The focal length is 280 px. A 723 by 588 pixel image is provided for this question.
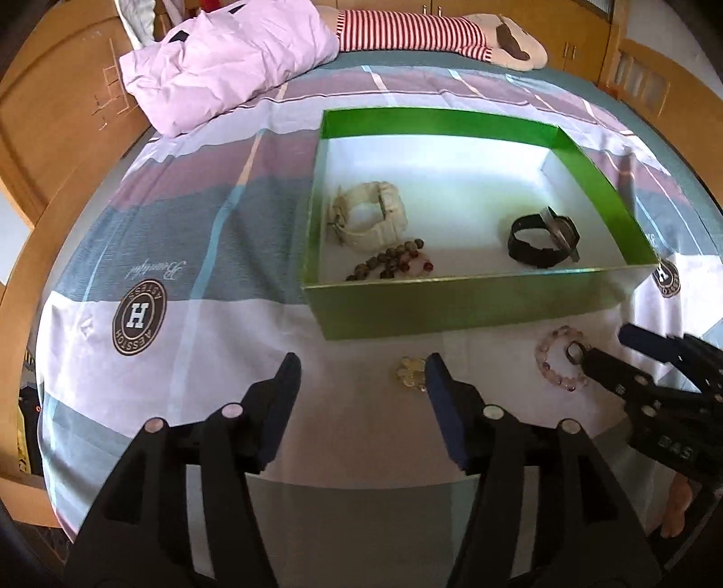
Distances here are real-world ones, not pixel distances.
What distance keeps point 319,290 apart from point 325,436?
9.6cm

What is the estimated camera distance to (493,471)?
2.03 inches

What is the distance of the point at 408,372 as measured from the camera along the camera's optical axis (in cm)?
17.6

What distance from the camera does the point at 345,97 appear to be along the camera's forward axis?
0.419 metres

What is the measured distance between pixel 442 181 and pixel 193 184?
312 mm

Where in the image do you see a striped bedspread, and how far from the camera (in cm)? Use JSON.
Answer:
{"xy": [190, 217], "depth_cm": 26.9}

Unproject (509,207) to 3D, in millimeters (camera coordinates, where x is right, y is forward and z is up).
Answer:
(155, 252, 84)

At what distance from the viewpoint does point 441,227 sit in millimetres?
239

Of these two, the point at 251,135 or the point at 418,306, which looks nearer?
the point at 418,306

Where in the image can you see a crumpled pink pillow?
(225,63)

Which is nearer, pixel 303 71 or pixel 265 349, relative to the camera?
pixel 265 349

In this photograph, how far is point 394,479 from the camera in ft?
0.463

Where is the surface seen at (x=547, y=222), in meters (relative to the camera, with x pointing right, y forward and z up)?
(0.162, 0.198, 0.057)

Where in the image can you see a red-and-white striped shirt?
(433, 33)

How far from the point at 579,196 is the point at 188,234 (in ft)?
1.413

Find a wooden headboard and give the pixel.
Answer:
(54,121)

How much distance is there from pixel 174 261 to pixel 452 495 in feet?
1.022

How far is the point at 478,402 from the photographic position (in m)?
0.080

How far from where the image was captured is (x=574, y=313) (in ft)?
0.605

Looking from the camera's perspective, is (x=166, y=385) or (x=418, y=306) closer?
(x=418, y=306)

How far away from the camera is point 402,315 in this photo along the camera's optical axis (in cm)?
16.1
